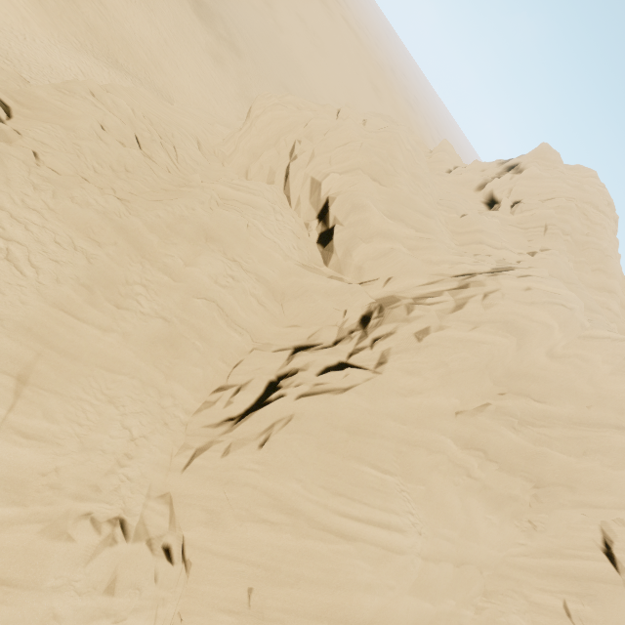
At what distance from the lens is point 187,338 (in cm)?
1269

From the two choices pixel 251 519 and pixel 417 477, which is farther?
pixel 417 477

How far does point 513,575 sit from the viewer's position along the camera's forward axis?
48.0 feet

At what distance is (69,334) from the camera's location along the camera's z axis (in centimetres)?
1012

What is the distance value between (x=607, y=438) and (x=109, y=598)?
1856 cm

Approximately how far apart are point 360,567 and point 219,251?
1305 cm

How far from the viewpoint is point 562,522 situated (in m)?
14.9

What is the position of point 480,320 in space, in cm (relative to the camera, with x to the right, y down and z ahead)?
(630, 31, 1168)

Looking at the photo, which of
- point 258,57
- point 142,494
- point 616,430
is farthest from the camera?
point 258,57

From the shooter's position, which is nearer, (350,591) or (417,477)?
(350,591)

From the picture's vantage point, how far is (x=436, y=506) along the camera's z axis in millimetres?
11711

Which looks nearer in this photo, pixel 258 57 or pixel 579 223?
pixel 579 223

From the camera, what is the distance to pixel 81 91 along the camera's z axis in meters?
14.0

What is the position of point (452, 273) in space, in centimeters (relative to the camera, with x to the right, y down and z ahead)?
(655, -180, 1460)

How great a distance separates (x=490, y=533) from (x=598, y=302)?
13864mm

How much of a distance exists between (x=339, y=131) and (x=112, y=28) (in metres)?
31.7

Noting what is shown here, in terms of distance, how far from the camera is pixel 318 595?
9.42 meters

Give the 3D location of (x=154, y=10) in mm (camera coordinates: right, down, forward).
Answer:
(-18216, -34909, 36094)

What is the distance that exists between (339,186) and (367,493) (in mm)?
13480

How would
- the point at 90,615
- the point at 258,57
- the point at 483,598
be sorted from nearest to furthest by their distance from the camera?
the point at 90,615
the point at 483,598
the point at 258,57

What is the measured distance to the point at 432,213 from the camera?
1655cm

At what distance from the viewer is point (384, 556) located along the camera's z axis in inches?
397

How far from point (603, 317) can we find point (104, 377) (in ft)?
75.0
